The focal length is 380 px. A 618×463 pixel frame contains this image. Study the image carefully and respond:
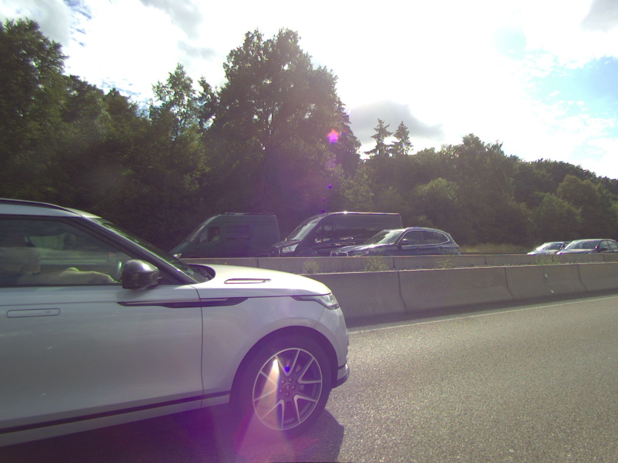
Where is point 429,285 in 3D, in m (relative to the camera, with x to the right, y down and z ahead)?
(2.55, 1.11, 8.03)

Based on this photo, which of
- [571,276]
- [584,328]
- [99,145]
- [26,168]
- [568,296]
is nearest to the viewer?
[584,328]

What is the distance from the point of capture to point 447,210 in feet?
203

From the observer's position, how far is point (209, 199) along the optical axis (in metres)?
42.4

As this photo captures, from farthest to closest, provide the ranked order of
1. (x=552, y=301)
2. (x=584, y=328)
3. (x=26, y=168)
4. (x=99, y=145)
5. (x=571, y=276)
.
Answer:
(x=99, y=145) → (x=26, y=168) → (x=571, y=276) → (x=552, y=301) → (x=584, y=328)

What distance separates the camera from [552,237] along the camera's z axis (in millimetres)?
61737

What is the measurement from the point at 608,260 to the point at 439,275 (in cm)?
798

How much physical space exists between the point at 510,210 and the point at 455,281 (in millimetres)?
75754

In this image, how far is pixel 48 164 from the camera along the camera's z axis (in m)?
33.6

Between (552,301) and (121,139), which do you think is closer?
(552,301)

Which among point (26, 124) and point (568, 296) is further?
point (26, 124)

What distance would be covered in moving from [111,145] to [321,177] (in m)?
23.3

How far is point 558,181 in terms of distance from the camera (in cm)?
7122

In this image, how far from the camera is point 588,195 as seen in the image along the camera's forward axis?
2739 inches

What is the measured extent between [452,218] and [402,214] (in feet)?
29.2

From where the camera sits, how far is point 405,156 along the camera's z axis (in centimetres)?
7515

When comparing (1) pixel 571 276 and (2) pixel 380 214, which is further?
(2) pixel 380 214

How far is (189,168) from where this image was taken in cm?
4250

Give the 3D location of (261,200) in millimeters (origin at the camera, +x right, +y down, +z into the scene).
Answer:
(-5252, -3280, 42190)

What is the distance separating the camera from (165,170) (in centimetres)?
4168

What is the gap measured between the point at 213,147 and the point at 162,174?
21.7 feet

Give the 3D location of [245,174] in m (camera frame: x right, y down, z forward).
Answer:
(-7.10, -6.05, 42.51)

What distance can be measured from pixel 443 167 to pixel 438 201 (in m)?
19.3
